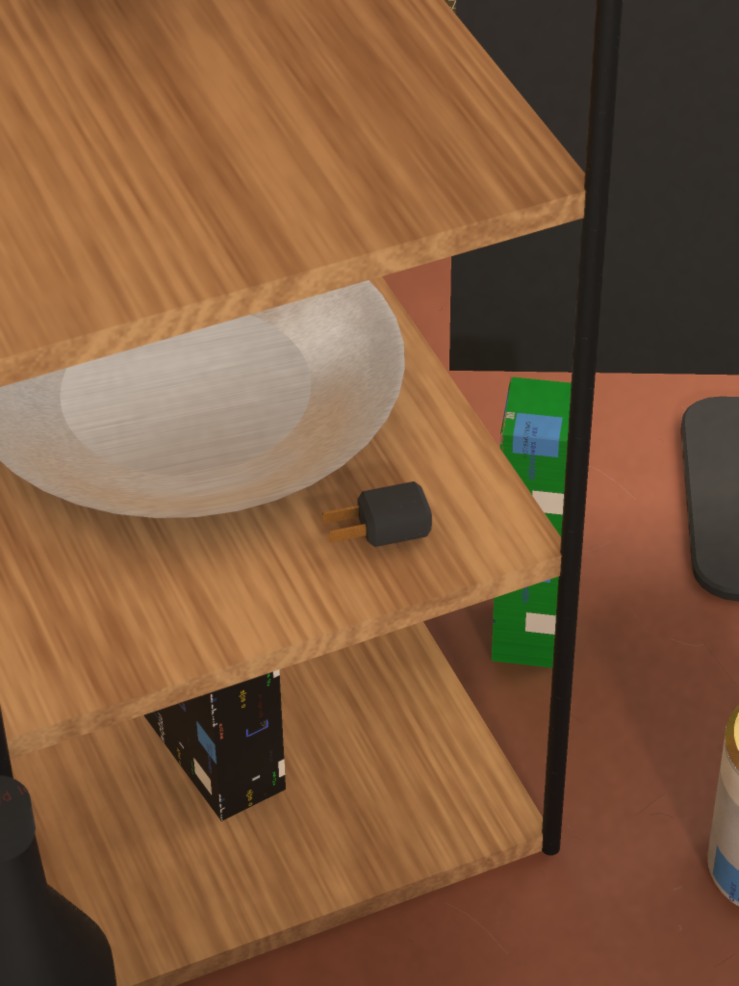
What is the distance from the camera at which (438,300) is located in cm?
164.5

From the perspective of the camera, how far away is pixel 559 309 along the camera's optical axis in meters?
1.401

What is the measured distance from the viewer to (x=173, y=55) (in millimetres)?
1079

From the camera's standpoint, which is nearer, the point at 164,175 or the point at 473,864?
the point at 164,175

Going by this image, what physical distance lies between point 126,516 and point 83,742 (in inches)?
8.81

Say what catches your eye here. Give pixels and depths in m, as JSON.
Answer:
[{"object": "plate", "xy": [212, 410], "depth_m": 1.229}]

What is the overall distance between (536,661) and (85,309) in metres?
0.526

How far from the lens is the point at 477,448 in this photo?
1214 mm

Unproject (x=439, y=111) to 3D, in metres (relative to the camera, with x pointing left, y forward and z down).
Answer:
(-0.030, 1.049, -0.162)

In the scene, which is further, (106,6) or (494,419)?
(494,419)

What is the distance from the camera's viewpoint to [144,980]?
1.253 m

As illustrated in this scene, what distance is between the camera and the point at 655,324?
4.615 ft

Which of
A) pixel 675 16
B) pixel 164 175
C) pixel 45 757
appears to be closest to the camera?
pixel 164 175

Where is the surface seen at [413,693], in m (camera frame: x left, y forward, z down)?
(-0.025, 1.386, 0.113)

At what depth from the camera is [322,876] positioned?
1.297 metres

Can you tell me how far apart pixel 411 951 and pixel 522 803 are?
0.105 meters

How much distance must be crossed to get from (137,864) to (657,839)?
27.9 centimetres

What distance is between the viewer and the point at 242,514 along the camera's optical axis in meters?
1.183
